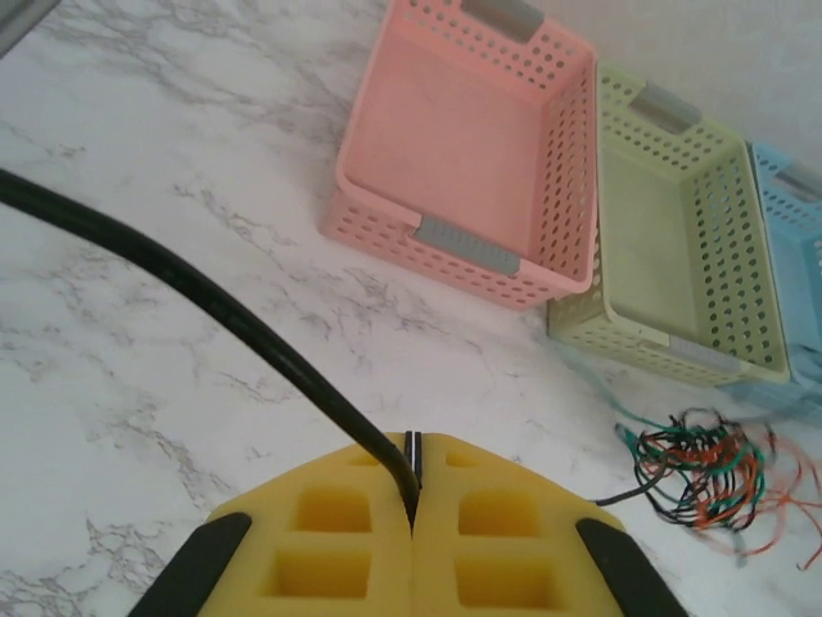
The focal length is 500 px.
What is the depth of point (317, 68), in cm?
46.1
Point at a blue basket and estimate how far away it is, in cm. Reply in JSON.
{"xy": [789, 187], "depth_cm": 59.9}
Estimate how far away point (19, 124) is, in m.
0.341
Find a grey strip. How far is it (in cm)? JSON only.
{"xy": [434, 232], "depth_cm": 34.1}
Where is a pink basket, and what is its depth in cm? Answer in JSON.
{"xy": [466, 166], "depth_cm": 48.4}
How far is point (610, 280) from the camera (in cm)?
50.6
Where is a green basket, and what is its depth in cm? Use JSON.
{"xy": [677, 305], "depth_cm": 53.2}
